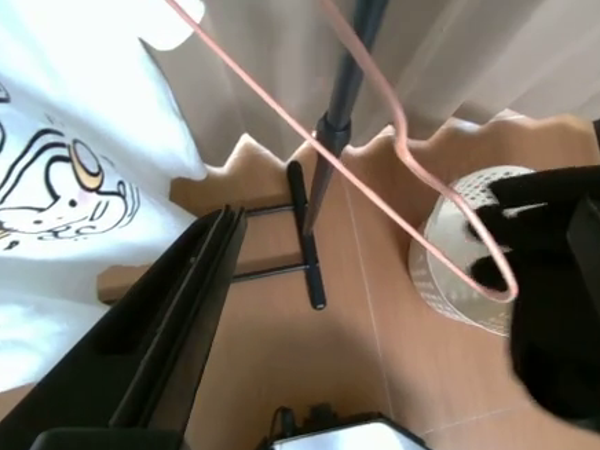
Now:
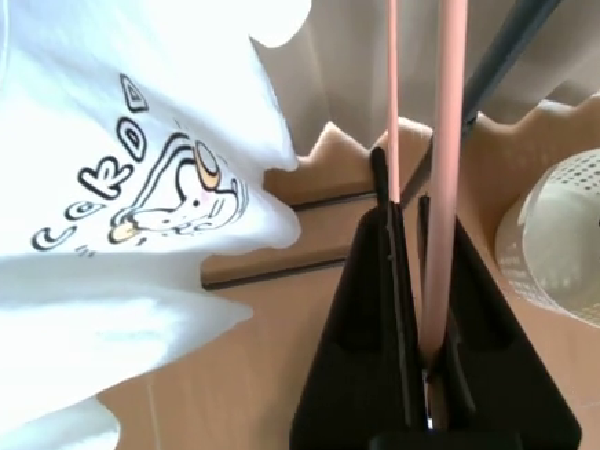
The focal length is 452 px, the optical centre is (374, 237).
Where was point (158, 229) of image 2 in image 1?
[31, 231]
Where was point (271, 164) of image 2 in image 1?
[176, 172]
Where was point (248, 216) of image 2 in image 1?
[140, 221]
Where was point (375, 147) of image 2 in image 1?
[291, 161]
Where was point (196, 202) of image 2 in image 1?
[72, 203]
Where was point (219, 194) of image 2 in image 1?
[102, 196]
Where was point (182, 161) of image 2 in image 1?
[53, 158]
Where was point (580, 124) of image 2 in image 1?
[487, 143]
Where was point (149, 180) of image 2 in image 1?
[9, 176]
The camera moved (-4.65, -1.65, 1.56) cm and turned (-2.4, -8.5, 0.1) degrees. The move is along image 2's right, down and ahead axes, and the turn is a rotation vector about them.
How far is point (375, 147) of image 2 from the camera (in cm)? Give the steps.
In image 1: (291, 161)
Lens distortion: small
With the camera's turn undone = (291, 161) rotated by (2.4, 8.5, -0.1) degrees = (358, 143)
Shift in x = 358 - 375 = -17 px
Pixels from centre = 358 - 374 = -16 px
Depth = (focal length * move right - pixels from centre * move ahead) / shift = (452 * (-4.65) - (-16) * 1.56) / (-17) = (-2101.8 - (-24.96)) / (-17) = -2076.84 / (-17) = 122.2 cm
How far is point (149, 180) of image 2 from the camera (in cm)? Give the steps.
In image 1: (9, 176)
Lens distortion: too large to triangulate
Estimated depth: about 37.5 cm
